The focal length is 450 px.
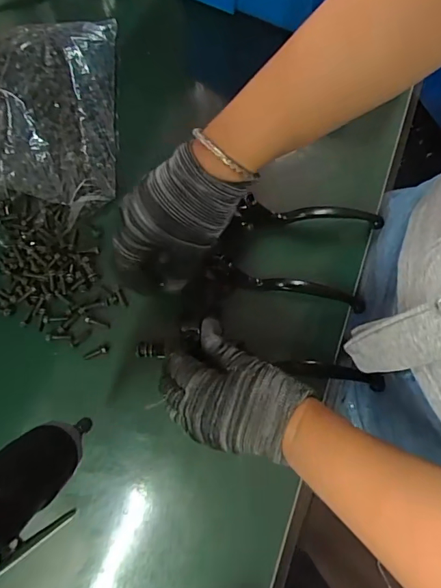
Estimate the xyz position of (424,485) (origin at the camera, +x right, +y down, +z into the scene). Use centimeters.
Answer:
(12.8, 11.8, 29.4)

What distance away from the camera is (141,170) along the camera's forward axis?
74.5 centimetres

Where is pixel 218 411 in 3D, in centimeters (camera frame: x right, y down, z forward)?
(-0.1, 9.2, 37.3)

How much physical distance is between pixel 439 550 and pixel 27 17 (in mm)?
723

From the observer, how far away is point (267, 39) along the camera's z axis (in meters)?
0.609

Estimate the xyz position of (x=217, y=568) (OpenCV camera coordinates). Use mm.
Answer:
(-3, 261, 468)

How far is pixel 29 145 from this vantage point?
483 millimetres

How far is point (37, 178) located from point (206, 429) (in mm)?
328

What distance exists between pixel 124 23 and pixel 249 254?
37.8cm

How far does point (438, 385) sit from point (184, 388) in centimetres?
19.7

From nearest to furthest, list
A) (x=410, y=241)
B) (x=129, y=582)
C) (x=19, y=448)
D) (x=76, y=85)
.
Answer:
(x=19, y=448) → (x=410, y=241) → (x=129, y=582) → (x=76, y=85)

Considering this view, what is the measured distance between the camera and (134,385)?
496 mm

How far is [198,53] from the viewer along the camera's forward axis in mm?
629

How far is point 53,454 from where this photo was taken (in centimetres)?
29.4

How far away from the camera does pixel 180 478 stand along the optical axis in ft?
1.567

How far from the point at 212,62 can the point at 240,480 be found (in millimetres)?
561

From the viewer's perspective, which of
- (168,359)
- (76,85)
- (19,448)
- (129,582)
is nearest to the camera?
(19,448)

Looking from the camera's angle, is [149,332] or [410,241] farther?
[149,332]

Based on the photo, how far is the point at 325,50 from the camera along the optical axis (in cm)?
30.3

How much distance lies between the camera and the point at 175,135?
0.727 metres

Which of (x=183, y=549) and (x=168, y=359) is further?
(x=183, y=549)

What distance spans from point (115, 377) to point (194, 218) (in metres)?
0.229

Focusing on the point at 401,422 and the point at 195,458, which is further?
the point at 195,458
